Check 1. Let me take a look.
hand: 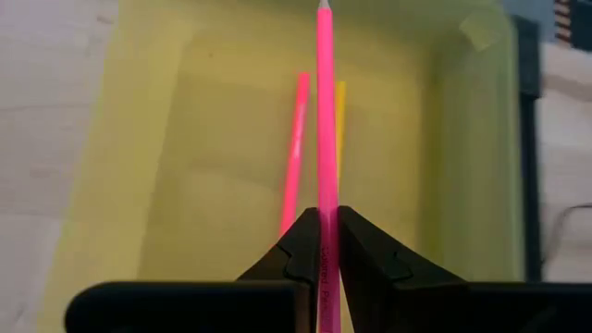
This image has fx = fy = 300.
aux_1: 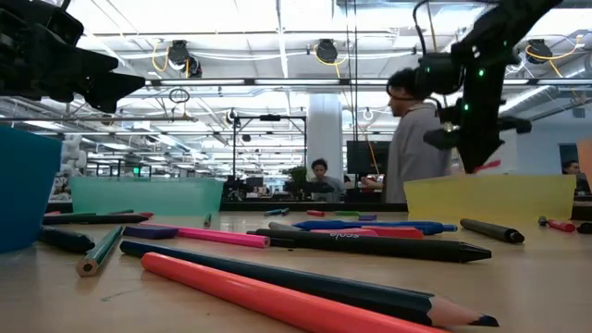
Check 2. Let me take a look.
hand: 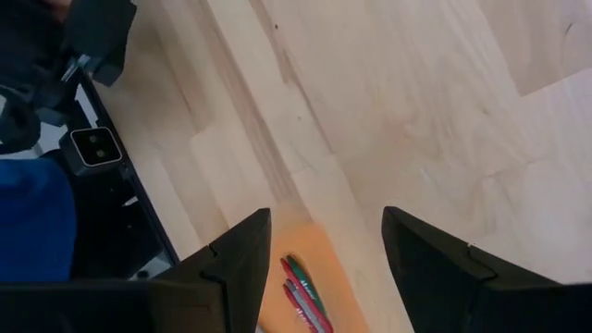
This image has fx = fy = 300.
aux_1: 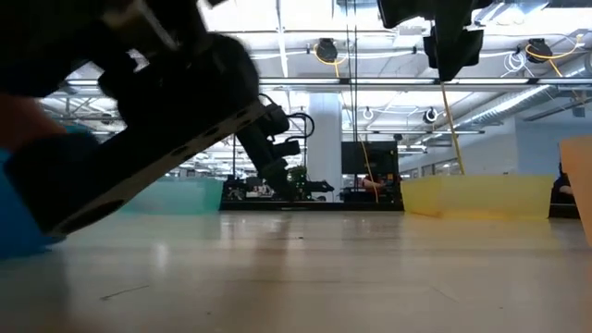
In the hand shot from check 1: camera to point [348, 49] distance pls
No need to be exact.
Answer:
about 21 centimeters
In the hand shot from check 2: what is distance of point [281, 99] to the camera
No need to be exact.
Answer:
about 27 centimeters
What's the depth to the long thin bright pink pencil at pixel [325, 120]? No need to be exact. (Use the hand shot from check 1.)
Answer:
about 11 centimeters
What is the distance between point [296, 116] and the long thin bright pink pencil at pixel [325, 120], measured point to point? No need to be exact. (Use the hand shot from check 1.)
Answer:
about 9 centimeters
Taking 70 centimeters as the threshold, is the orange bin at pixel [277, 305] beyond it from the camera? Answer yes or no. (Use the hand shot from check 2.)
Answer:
no
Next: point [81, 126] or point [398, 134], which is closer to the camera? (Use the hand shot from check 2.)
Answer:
point [398, 134]
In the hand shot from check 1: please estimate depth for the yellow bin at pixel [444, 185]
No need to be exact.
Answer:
about 19 centimeters
